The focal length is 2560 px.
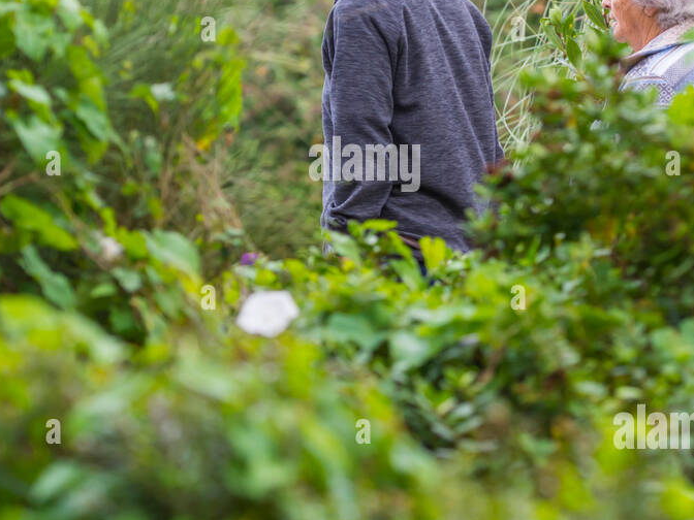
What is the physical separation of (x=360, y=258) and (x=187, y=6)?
1137 mm

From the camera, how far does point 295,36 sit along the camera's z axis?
16744 millimetres

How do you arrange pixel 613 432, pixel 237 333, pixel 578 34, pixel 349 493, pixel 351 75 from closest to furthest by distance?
1. pixel 349 493
2. pixel 613 432
3. pixel 237 333
4. pixel 351 75
5. pixel 578 34

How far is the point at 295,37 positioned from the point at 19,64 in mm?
11600

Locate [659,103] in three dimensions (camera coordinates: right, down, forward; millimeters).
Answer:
(841, -421, 6871)

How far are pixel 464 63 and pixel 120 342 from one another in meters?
2.35

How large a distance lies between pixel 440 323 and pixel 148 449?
139 centimetres

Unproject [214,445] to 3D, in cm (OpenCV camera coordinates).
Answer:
(-17, 24, 332)

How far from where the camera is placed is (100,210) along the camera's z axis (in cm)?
522

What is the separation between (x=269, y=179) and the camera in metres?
10.6

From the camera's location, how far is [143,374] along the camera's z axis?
3.67 meters

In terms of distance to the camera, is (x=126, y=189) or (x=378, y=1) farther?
(x=378, y=1)

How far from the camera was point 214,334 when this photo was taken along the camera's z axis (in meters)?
4.83

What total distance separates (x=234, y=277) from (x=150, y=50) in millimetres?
639

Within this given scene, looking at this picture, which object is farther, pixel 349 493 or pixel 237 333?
pixel 237 333

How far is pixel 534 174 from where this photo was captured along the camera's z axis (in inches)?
198

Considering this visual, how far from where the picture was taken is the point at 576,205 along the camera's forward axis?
498 centimetres

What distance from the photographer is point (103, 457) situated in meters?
3.38

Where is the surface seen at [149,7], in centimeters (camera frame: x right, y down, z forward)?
(-47, -60, 611)

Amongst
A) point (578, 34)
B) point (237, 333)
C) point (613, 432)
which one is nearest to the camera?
point (613, 432)

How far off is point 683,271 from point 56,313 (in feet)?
3.77

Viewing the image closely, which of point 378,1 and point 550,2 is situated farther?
point 550,2

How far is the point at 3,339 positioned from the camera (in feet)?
12.4
